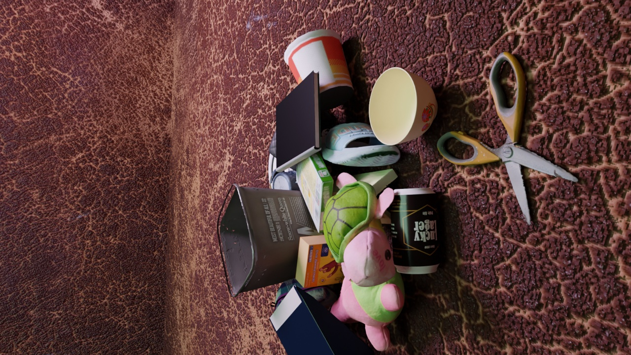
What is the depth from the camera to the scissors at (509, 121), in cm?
59.2
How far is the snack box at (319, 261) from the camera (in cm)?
89.0
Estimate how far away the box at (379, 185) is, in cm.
86.5
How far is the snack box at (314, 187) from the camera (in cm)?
90.2
